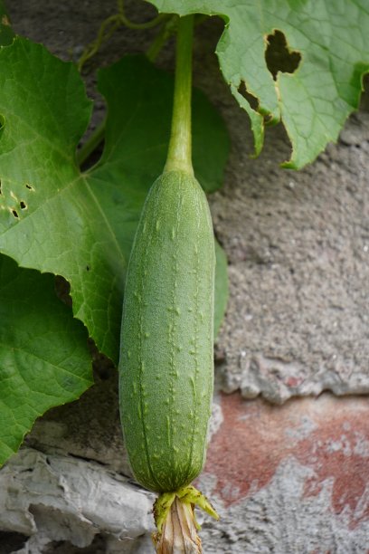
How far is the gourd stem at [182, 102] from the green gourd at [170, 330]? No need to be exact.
roughly 0.13 metres
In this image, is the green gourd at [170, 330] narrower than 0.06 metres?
Yes
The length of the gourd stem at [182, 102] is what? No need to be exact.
It's about 0.08 metres long.
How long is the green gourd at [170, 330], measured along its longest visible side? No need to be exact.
0.24 metres or so.
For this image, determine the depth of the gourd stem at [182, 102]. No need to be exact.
Looks like 0.58 metres.
